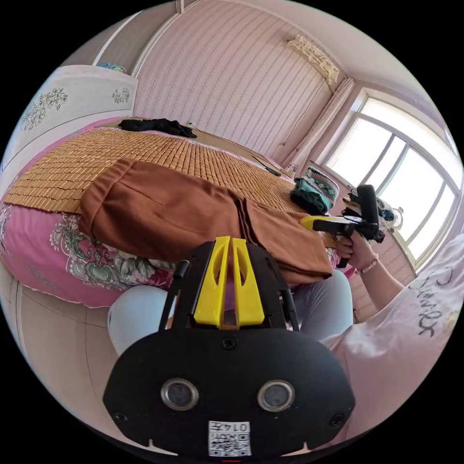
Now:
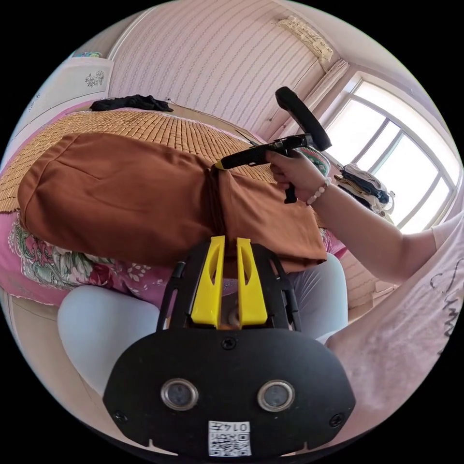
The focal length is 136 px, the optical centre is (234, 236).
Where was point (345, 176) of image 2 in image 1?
[352, 199]
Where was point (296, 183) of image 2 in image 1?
moved
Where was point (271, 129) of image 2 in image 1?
[285, 153]
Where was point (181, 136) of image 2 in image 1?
[209, 165]
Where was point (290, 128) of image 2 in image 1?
[302, 152]
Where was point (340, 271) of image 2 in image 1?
[347, 286]
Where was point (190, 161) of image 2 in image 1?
[223, 194]
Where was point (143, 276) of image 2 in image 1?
hidden
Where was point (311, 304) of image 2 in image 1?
[320, 314]
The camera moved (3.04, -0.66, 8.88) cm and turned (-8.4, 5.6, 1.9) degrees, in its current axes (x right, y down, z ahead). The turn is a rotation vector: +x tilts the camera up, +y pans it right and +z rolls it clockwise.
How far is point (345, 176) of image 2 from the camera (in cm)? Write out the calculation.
In image 1: (352, 199)
Lens distortion: too large to triangulate
Estimated depth ≈ 59.2 cm
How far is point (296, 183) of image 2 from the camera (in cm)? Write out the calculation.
In image 1: it moved, so can't triangulate
Estimated depth ≈ 21.8 cm
